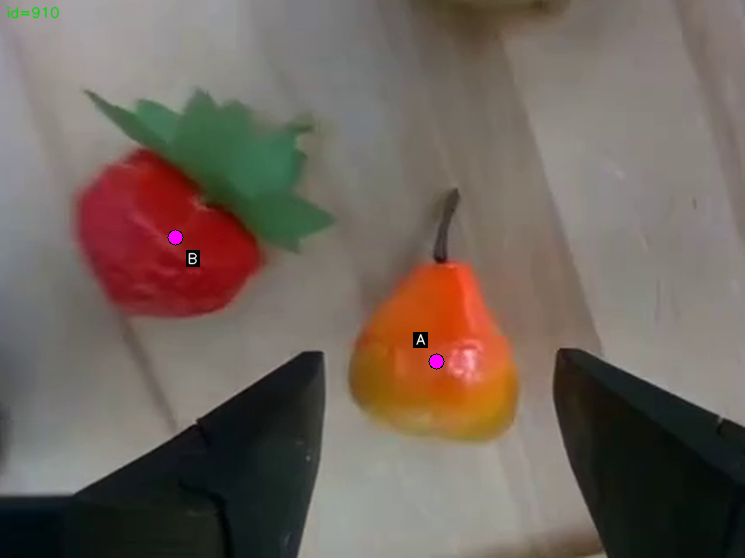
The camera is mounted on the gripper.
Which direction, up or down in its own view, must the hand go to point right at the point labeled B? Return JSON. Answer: {"result": "up"}
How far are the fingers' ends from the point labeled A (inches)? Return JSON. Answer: {"result_in": 0.7}
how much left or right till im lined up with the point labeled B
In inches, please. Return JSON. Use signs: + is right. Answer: {"right_in": -1.8}
